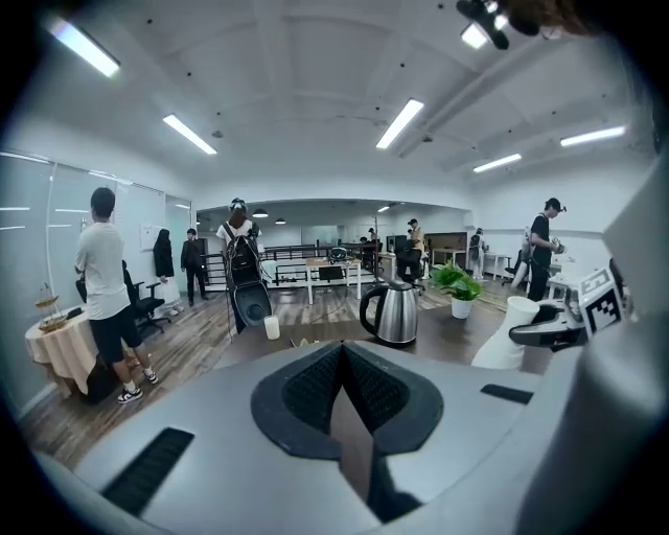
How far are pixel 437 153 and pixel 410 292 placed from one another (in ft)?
14.83

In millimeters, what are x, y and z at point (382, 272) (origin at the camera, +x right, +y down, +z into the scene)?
(1215, 159, 4303)

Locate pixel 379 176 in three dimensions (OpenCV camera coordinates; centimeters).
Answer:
(101.0, -220.9, 347.6)

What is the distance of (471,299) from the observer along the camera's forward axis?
23.29 inches

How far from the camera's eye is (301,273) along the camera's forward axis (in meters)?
3.82

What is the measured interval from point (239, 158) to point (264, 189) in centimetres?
97.3

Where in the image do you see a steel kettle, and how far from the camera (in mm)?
(393, 310), 499 mm

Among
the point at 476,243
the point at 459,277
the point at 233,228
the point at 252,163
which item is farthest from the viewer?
the point at 476,243

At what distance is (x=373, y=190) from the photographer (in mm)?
3559

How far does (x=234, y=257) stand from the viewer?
1.29m

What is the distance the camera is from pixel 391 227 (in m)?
4.85

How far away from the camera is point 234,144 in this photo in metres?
2.59

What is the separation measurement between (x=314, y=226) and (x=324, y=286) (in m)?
1.90

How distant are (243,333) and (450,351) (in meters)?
0.80

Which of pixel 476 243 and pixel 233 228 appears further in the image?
pixel 476 243

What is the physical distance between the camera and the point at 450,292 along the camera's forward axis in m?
0.64

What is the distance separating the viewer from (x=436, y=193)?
3794mm

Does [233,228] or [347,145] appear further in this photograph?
[347,145]
